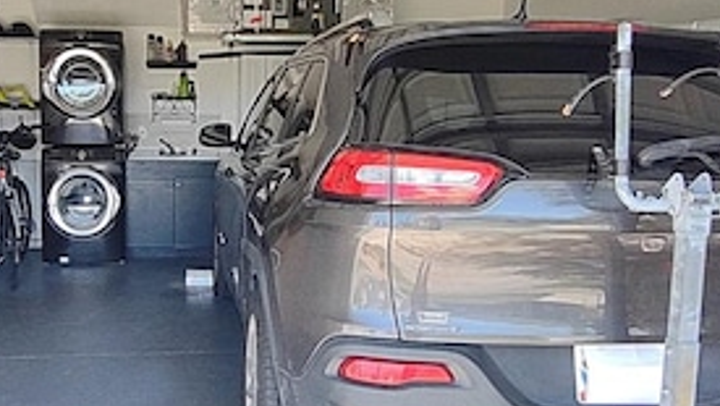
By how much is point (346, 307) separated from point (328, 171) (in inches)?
13.8

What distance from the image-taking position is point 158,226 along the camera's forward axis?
7.09 m

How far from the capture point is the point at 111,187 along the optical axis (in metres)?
6.86

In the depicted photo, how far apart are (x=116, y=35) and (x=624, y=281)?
5.80m

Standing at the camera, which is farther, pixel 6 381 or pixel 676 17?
pixel 676 17

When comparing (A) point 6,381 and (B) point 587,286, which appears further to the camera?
(A) point 6,381

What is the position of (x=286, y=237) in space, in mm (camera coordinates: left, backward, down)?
(211, -2328, 94)

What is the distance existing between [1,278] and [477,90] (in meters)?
5.05

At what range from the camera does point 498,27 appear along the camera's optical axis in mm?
2298

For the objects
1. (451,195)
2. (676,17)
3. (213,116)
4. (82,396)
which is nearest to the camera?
(451,195)

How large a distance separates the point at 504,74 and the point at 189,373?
2438 mm

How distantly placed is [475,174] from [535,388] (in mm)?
538

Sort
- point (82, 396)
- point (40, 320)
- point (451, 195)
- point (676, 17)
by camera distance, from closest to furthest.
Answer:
point (451, 195), point (82, 396), point (40, 320), point (676, 17)

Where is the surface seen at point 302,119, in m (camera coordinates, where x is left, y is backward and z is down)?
(0.20, -2.79, -0.28)

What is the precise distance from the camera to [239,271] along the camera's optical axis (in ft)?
11.1

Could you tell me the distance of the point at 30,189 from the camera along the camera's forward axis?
763 centimetres

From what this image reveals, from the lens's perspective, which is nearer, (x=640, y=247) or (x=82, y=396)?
(x=640, y=247)

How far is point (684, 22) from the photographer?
566cm

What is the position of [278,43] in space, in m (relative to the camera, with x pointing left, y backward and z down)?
(0.73, -7.31, -1.40)

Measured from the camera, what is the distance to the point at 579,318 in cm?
209

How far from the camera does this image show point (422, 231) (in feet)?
6.59

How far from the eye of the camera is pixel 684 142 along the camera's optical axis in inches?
87.1

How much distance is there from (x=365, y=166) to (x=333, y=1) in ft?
17.9
